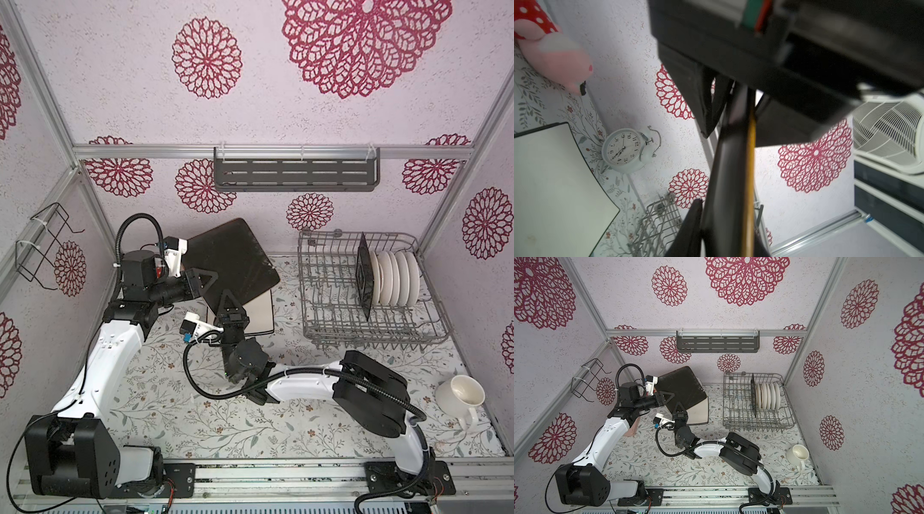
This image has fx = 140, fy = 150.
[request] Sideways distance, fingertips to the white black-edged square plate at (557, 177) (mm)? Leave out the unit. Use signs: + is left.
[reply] 253
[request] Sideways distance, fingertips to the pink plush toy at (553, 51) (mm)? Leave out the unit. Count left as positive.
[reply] 293
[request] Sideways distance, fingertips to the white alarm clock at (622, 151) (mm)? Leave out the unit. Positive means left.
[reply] 251
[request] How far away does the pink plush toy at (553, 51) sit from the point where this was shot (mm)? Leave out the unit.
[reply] 259
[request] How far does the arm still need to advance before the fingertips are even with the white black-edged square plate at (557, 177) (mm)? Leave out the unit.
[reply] 109
